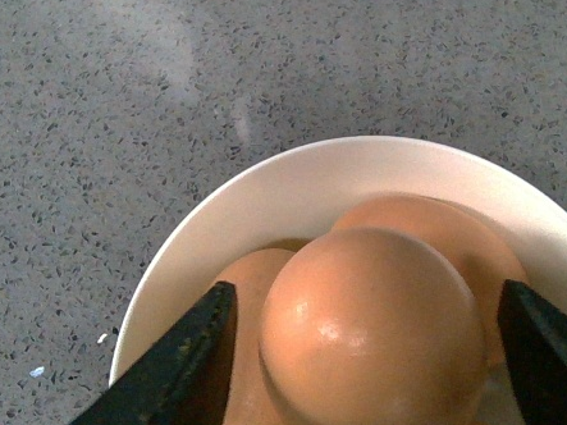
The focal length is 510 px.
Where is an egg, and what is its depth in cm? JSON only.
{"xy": [373, 342], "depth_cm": 7.5}
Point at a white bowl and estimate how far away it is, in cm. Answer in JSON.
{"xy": [289, 195], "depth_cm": 13.6}
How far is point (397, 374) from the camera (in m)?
0.075
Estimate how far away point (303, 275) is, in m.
0.083
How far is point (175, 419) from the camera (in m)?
0.069
